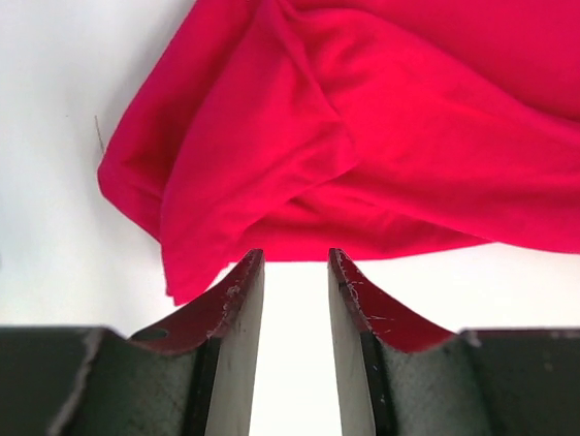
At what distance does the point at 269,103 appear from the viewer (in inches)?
7.56

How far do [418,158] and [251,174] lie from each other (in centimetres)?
10.0

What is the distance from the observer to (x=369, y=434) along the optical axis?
0.232 ft

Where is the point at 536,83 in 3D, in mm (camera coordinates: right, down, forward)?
(140, -77, 223)

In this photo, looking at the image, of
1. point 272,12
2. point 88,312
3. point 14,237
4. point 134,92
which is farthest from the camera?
point 88,312

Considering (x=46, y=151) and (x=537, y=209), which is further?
(x=537, y=209)

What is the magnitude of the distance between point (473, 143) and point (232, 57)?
144 mm

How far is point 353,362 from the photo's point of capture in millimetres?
78

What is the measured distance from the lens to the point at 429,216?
243mm

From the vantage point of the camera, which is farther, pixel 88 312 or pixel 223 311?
pixel 88 312

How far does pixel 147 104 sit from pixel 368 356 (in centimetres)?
18.6

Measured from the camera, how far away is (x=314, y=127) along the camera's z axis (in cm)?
20.7

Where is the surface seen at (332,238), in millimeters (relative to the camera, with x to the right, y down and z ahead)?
(26, 12, 241)

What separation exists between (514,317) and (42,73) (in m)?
0.334

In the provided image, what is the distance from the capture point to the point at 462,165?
0.773 feet

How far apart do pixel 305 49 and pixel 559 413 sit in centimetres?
19.0

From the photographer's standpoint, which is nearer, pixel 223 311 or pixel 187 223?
pixel 223 311

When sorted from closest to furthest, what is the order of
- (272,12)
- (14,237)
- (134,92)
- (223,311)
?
1. (223,311)
2. (272,12)
3. (134,92)
4. (14,237)

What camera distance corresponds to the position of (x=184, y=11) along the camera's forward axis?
0.652 ft

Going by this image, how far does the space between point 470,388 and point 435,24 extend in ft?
0.718

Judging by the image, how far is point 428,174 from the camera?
236 millimetres

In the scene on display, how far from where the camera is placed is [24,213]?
0.757 feet

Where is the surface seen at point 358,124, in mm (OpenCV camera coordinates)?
(38, -52, 222)
